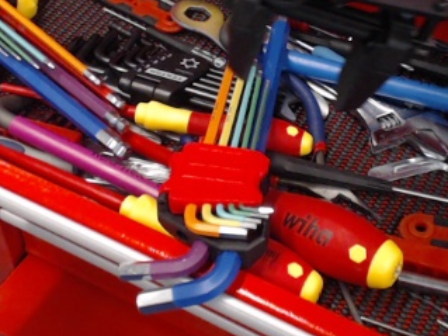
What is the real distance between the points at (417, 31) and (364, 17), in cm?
2.5
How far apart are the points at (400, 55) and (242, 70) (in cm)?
7.3
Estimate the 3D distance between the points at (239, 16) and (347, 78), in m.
0.070
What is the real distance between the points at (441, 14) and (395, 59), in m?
0.028
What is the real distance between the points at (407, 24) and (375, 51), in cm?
1.8
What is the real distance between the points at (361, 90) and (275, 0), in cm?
5.8
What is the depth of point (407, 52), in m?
0.377
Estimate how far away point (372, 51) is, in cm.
36.8
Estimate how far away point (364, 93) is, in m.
0.387
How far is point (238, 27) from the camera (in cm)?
36.9
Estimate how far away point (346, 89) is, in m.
0.401
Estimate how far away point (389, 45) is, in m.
0.363
